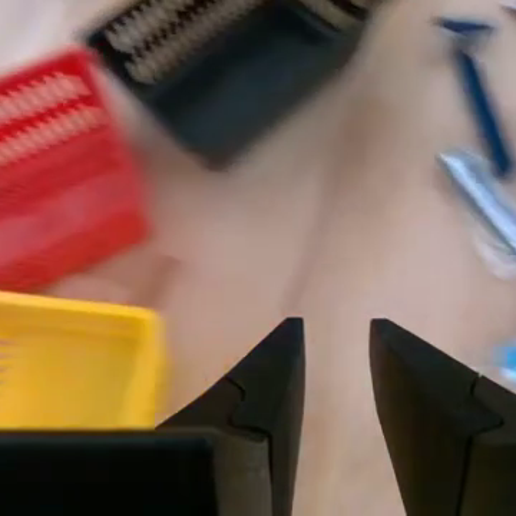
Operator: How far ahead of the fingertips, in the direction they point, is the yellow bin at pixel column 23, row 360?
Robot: Estimated 124 millimeters.
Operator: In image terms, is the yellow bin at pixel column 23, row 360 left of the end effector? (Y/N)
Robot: Y.
